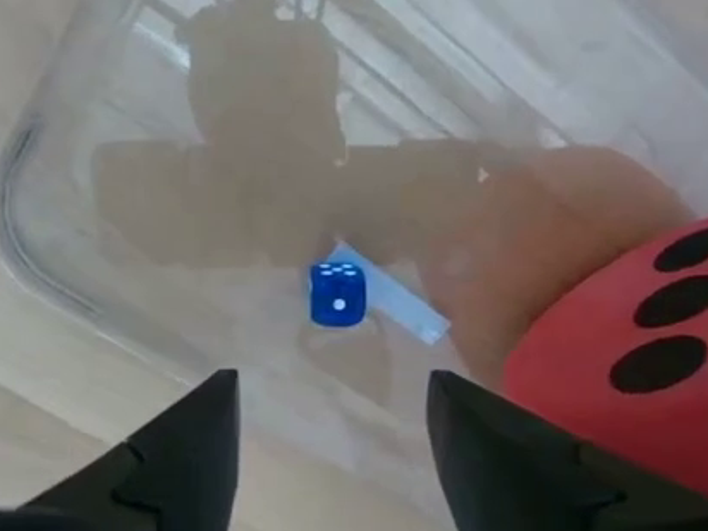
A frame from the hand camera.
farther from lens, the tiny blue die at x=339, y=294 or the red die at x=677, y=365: the tiny blue die
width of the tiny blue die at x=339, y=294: 1.5 cm
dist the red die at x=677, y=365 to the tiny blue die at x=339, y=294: 7.9 cm
